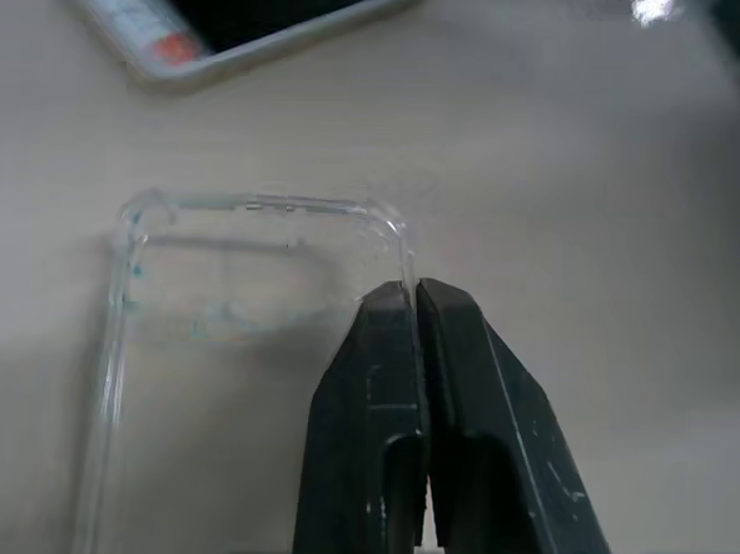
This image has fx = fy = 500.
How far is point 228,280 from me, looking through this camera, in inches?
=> 4.5 inches
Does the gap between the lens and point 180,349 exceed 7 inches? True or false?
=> false
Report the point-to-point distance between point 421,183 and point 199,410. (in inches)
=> 3.3 inches
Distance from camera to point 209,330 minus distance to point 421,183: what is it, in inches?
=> -1.3 inches
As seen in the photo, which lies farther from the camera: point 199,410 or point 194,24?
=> point 194,24
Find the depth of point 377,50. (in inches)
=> 6.3 inches
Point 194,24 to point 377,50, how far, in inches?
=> 2.2 inches
